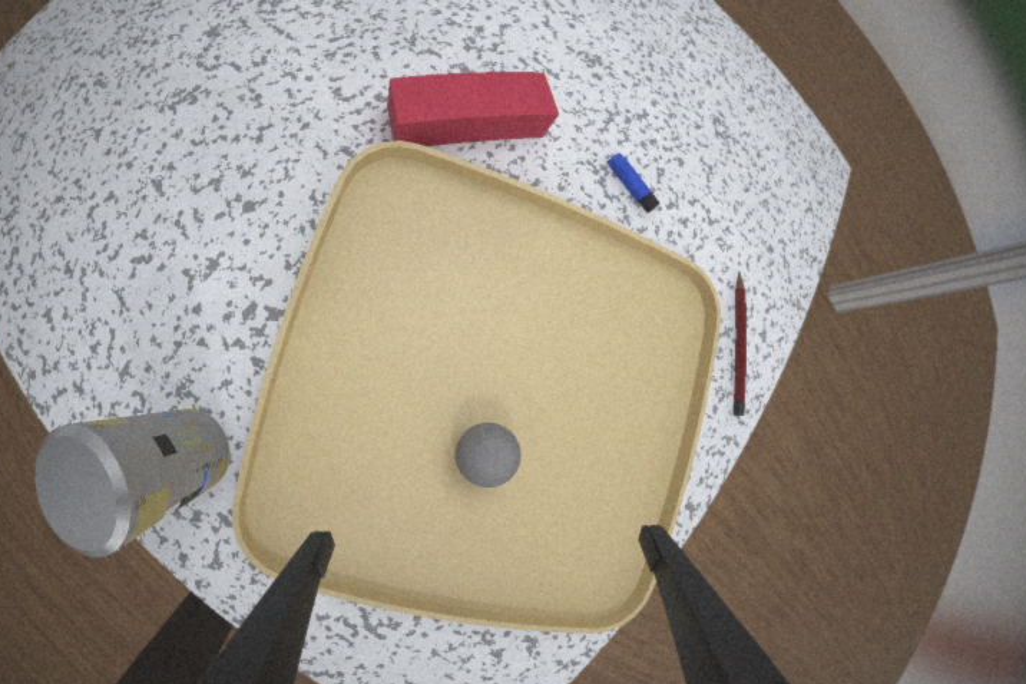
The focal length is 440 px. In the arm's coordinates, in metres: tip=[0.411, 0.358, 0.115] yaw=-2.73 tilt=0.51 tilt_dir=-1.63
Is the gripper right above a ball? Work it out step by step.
Ball: pixel (487, 455)
Where the gripper would land: (425, 456)
Offset right in the image ≈ 0.031 m
Offset up in the image ≈ 0.006 m
Image right, in the arm's axes = (cos(yaw), sin(yaw)) = (cos(-2.73), sin(-2.73)) = (-0.916, -0.400)
Image up, in the arm's axes = (-sin(yaw), cos(yaw)) = (0.400, -0.916)
Move = offset right * image right + offset up * image up = 0.031 * (-0.916, -0.400) + 0.006 * (0.400, -0.916) = (-0.026, -0.018) m
Goal = tip + move = (0.411, 0.358) + (-0.026, -0.018) = (0.385, 0.340) m
Length of the move = sqrt((-0.026)^2 + (-0.018)^2) = 0.032 m
Lined up (within 0.02 m)? 0.032 >= 0.02, so no
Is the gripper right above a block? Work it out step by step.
Block: pixel (470, 106)
Where the gripper would land: (425, 456)
Offset right in the image ≈ 0.026 m
Offset up in the image ≈ 0.228 m
Image right, in the arm's axes = (cos(yaw), sin(yaw)) = (cos(-2.73), sin(-2.73)) = (-0.916, -0.400)
Image up, in the arm's axes = (-sin(yaw), cos(yaw)) = (0.400, -0.916)
Move = offset right * image right + offset up * image up = 0.026 * (-0.916, -0.400) + 0.228 * (0.400, -0.916) = (0.067, -0.219) m
Goal = tip + move = (0.411, 0.358) + (0.067, -0.219) = (0.478, 0.139) m
Length of the move = sqrt(0.067^2 + (-0.219)^2) = 0.229 m
Lined up (within 0.02 m)? 0.229 >= 0.02, so no
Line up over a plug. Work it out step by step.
Plug: pixel (634, 182)
Where the gripper would land: (425, 456)
Offset right in the image ≈ 0.162 m
Offset up in the image ≈ 0.198 m
Image right, in the arm's axes = (cos(yaw), sin(yaw)) = (cos(-2.73), sin(-2.73)) = (-0.916, -0.400)
Image up, in the arm's axes = (-sin(yaw), cos(yaw)) = (0.400, -0.916)
Move = offset right * image right + offset up * image up = 0.162 * (-0.916, -0.400) + 0.198 * (0.400, -0.916) = (-0.069, -0.246) m
Goal = tip + move = (0.411, 0.358) + (-0.069, -0.246) = (0.342, 0.112) m
Length of the move = sqrt((-0.069)^2 + (-0.246)^2) = 0.255 m
Lined up already (within 0.02 m)? 0.255 >= 0.02, so no
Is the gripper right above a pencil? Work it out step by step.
Pencil: pixel (740, 347)
Where the gripper would land: (425, 456)
Offset right in the image ≈ 0.266 m
Offset up in the image ≈ 0.067 m
Image right, in the arm's axes = (cos(yaw), sin(yaw)) = (cos(-2.73), sin(-2.73)) = (-0.916, -0.400)
Image up, in the arm's axes = (-sin(yaw), cos(yaw)) = (0.400, -0.916)
Move = offset right * image right + offset up * image up = 0.266 * (-0.916, -0.400) + 0.067 * (0.400, -0.916) = (-0.217, -0.168) m
Goal = tip + move = (0.411, 0.358) + (-0.217, -0.168) = (0.194, 0.190) m
Length of the move = sqrt((-0.217)^2 + (-0.168)^2) = 0.274 m
Lined up (within 0.02 m)? 0.274 >= 0.02, so no
